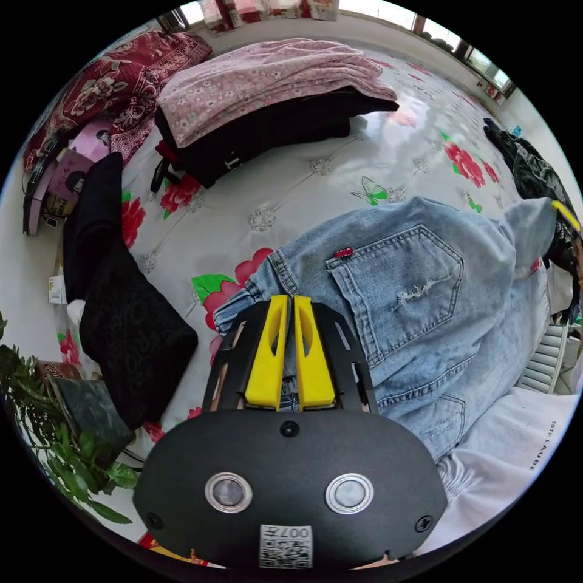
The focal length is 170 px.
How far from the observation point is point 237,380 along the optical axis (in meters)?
0.066

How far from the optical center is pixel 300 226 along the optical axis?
8.07 inches

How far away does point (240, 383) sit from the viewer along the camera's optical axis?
0.214 ft

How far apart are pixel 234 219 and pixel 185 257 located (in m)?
0.088

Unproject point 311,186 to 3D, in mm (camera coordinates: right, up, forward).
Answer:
(25, 153, 206)

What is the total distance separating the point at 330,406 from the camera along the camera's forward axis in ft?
0.203

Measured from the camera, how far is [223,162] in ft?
0.569

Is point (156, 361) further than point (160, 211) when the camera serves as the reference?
No

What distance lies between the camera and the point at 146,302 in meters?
0.172

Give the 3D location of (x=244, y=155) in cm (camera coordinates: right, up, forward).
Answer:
(-6.5, 18.9, 17.7)

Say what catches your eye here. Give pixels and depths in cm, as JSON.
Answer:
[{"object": "floral bed", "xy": [316, 182], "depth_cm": 20.6}]

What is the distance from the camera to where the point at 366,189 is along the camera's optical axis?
0.665ft

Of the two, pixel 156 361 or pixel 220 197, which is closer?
pixel 156 361

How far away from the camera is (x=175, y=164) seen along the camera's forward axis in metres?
0.199

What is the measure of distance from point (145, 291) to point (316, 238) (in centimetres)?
22.9

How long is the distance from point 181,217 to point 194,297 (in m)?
0.130

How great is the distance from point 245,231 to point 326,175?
0.464 feet
